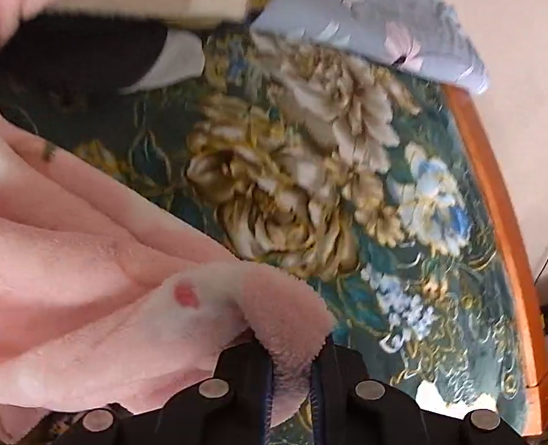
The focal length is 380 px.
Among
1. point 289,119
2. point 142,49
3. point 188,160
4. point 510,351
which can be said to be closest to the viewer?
point 142,49

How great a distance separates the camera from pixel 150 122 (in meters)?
0.334

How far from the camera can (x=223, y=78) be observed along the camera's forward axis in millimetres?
400

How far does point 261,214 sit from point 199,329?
0.265 meters

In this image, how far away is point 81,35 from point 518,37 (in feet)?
7.143

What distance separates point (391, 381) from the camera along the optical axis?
37.7cm

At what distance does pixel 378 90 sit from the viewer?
1.850 feet

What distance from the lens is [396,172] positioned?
1.678 feet

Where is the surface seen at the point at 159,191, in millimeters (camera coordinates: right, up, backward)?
(-100, 27, -317)

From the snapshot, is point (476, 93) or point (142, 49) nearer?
point (142, 49)

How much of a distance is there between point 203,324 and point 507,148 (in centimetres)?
224.9

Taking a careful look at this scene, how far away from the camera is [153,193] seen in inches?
12.34

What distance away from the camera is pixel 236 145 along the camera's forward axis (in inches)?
14.91

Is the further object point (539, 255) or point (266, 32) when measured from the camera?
point (539, 255)

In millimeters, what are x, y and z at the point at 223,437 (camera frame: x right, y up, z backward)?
(-11, -46, -70)

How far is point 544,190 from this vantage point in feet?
5.595

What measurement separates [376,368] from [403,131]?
1.211ft

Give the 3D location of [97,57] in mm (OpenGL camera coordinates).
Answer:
(-150, 138, -270)

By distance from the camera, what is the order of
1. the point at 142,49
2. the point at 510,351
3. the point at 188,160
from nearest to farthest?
the point at 142,49 < the point at 188,160 < the point at 510,351

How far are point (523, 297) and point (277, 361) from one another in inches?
28.09

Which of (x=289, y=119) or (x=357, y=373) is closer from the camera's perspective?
(x=357, y=373)

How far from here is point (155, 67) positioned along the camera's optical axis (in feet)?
1.026

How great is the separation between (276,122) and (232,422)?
0.383 meters
